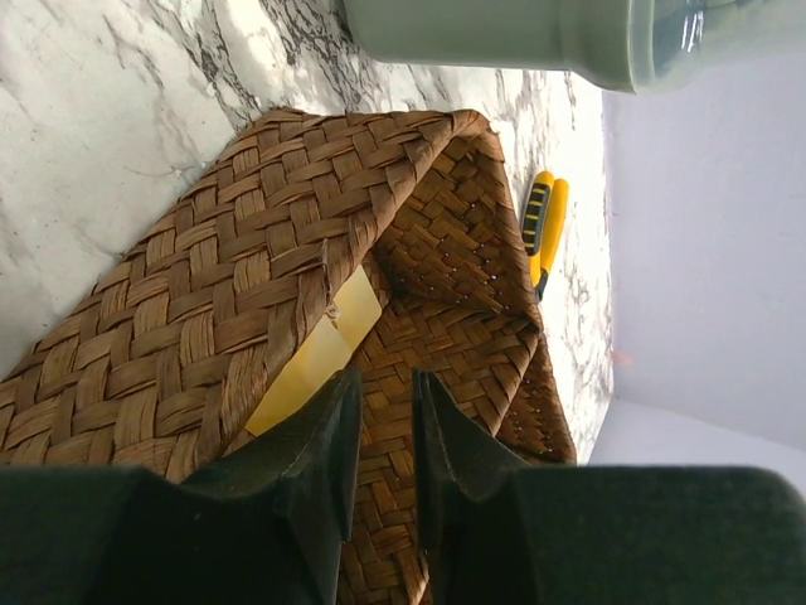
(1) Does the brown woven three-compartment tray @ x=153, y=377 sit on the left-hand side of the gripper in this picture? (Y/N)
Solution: Y
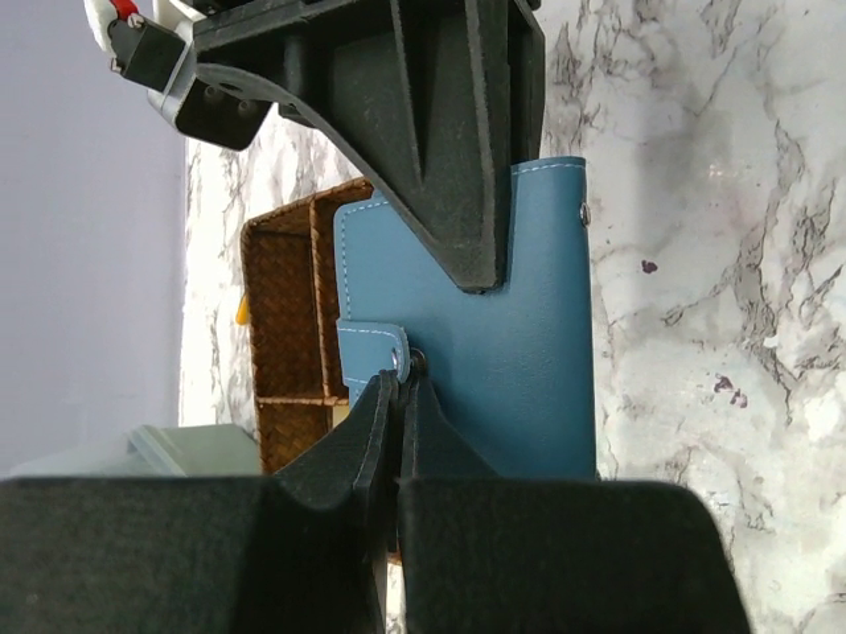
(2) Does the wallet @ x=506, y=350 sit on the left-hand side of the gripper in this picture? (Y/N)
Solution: N
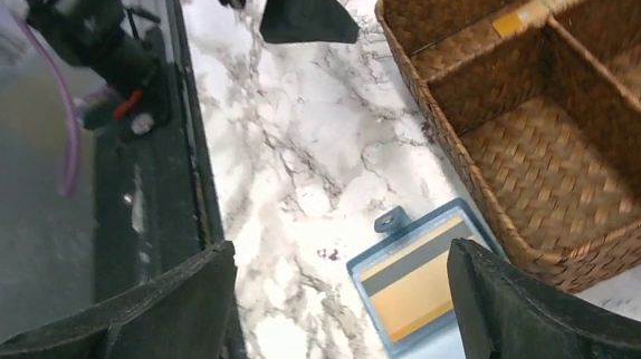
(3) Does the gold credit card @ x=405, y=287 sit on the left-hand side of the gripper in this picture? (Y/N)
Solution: N
